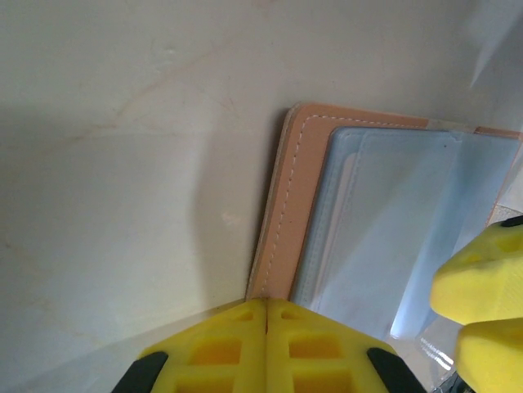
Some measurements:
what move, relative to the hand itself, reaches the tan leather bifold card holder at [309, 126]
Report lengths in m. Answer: right: 0.010, up: 0.054, forward: 0.007
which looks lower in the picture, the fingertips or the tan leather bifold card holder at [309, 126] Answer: the fingertips
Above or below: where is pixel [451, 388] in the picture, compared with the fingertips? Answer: below
